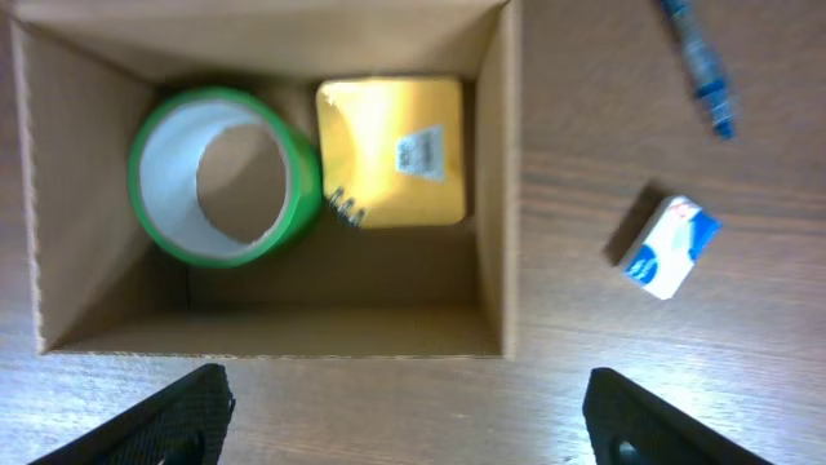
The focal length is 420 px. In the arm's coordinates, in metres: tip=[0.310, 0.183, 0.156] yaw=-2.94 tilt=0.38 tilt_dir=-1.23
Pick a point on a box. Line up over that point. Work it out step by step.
Box: pixel (394, 292)
Going straight down, the gripper lands at: (425, 274)
Gap right in the image ≈ -0.019 m
Gap up in the image ≈ -0.011 m
Image right, in the arm's axes = (cos(yaw), sin(yaw)) = (cos(-2.94), sin(-2.94)) = (-0.980, -0.200)
Image up, in the arm's axes = (-sin(yaw), cos(yaw)) = (0.200, -0.980)
Move = gap right · image right + gap up · image up = -0.019 · (-0.980, -0.200) + (-0.011) · (0.200, -0.980) = (0.016, 0.015) m
Target = tip + move = (0.310, 0.183) + (0.016, 0.015) = (0.326, 0.198) m
Length of the move = √(0.016² + 0.015²) = 0.022 m
Lined up to begin with (within 0.02 m)? 0.022 ≥ 0.02, so no
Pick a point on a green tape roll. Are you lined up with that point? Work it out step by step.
Green tape roll: pixel (208, 110)
Going straight down, the gripper lands at: (425, 274)
Gap right in the image ≈ -0.115 m
Gap up in the image ≈ 0.092 m
Image right, in the arm's axes = (cos(yaw), sin(yaw)) = (cos(-2.94), sin(-2.94)) = (-0.980, -0.200)
Image up, in the arm's axes = (-sin(yaw), cos(yaw)) = (0.200, -0.980)
Move = gap right · image right + gap up · image up = -0.115 · (-0.980, -0.200) + 0.092 · (0.200, -0.980) = (0.131, -0.067) m
Target = tip + move = (0.310, 0.183) + (0.131, -0.067) = (0.441, 0.116) m
Length of the move = √(0.131² + (-0.067)²) = 0.147 m
Lined up (within 0.02 m)? 0.147 ≥ 0.02, so no
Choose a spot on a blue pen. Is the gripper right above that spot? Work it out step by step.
Blue pen: pixel (701, 58)
Going straight down, the gripper lands at: (425, 274)
Gap right in the image ≈ 0.159 m
Gap up in the image ≈ 0.127 m
Image right, in the arm's axes = (cos(yaw), sin(yaw)) = (cos(-2.94), sin(-2.94)) = (-0.980, -0.200)
Image up, in the arm's axes = (-sin(yaw), cos(yaw)) = (0.200, -0.980)
Move = gap right · image right + gap up · image up = 0.159 · (-0.980, -0.200) + 0.127 · (0.200, -0.980) = (-0.130, -0.156) m
Target = tip + move = (0.310, 0.183) + (-0.130, -0.156) = (0.180, 0.027) m
Length of the move = √((-0.130)² + (-0.156)²) = 0.203 m
Lined up (within 0.02 m)? 0.203 ≥ 0.02, so no
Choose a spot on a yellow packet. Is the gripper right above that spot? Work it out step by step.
Yellow packet: pixel (389, 116)
Going straight down, the gripper lands at: (425, 274)
Gap right in the image ≈ -0.019 m
Gap up in the image ≈ 0.091 m
Image right, in the arm's axes = (cos(yaw), sin(yaw)) = (cos(-2.94), sin(-2.94)) = (-0.980, -0.200)
Image up, in the arm's axes = (-sin(yaw), cos(yaw)) = (0.200, -0.980)
Move = gap right · image right + gap up · image up = -0.019 · (-0.980, -0.200) + 0.091 · (0.200, -0.980) = (0.037, -0.085) m
Target = tip + move = (0.310, 0.183) + (0.037, -0.085) = (0.347, 0.098) m
Length of the move = √(0.037² + (-0.085)²) = 0.093 m
Lined up (within 0.02 m)? 0.093 ≥ 0.02, so no
